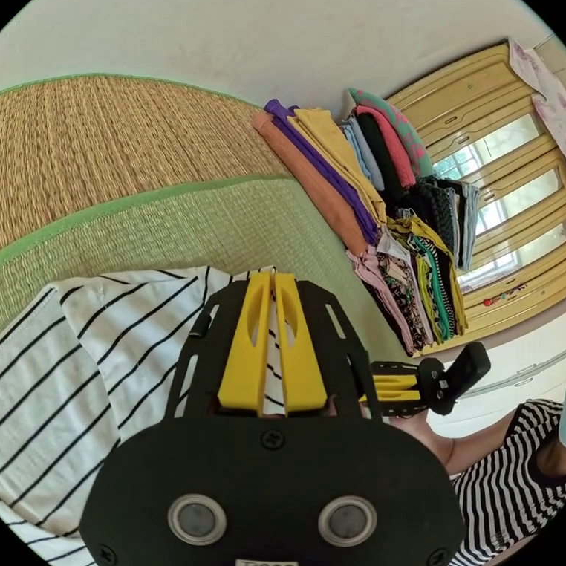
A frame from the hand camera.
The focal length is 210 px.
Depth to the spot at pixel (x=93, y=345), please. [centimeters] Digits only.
15.3
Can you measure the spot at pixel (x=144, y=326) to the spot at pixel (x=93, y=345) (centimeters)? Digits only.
6.4
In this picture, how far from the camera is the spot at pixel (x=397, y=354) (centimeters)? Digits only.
76.1
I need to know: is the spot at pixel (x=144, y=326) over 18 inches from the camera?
No
